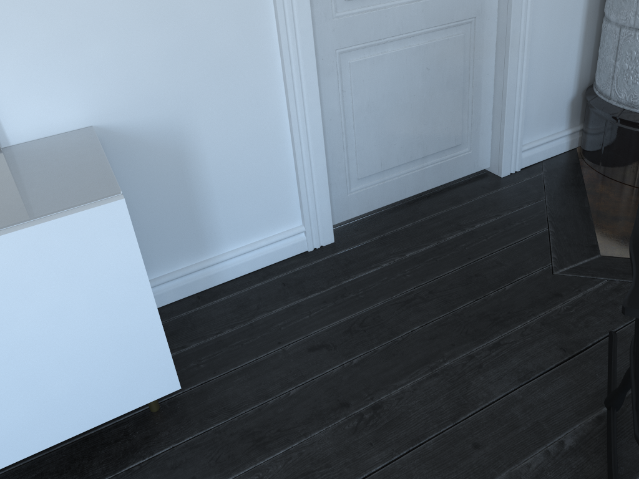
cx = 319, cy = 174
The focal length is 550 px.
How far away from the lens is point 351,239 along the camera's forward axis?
230cm

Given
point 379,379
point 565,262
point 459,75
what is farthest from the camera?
point 459,75

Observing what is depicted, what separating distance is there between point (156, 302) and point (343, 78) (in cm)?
109

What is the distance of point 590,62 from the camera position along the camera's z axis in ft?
8.79

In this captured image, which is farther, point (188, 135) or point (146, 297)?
point (188, 135)

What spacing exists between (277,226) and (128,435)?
2.94 ft

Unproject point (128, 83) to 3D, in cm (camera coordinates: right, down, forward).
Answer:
(-59, -28, 170)

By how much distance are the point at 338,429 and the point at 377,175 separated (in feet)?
3.75

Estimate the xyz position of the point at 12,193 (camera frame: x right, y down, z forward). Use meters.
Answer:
(-4.60, 0.28, 8.22)

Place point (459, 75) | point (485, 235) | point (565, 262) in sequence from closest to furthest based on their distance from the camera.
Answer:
point (565, 262) → point (485, 235) → point (459, 75)

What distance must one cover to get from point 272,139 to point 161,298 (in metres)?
0.71

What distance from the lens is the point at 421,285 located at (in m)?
2.00

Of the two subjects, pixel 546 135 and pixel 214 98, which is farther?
pixel 546 135

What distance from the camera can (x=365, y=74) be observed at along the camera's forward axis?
2.16 m

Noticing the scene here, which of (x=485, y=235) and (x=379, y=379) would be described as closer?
(x=379, y=379)

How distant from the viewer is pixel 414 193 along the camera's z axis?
2.52 metres

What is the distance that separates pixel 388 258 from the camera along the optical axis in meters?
2.16

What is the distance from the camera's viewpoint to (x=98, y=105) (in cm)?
168

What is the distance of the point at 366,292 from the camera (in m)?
1.99

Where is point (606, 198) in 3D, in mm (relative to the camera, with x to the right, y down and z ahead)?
(1248, 107, 2386)

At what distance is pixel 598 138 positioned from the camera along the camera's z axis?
8.35ft

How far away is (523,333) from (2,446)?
1484 mm

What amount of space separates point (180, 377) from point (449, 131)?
152cm
